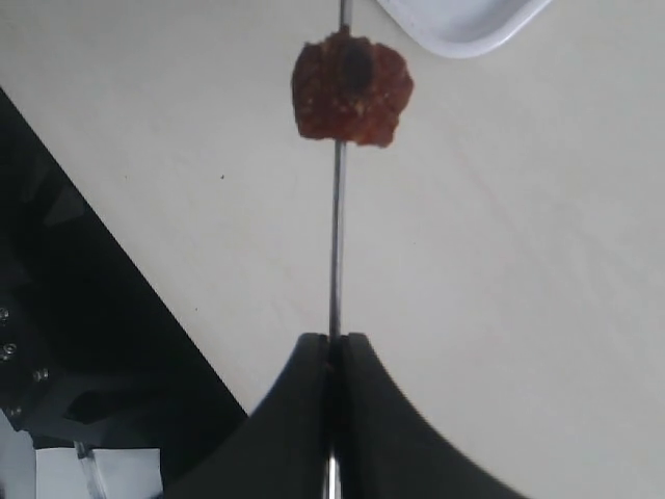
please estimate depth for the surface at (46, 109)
35.9 cm
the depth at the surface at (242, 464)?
6.8 cm
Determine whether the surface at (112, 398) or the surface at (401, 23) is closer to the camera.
the surface at (401, 23)
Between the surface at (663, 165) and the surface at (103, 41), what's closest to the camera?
the surface at (663, 165)
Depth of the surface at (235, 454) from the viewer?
7.0 cm
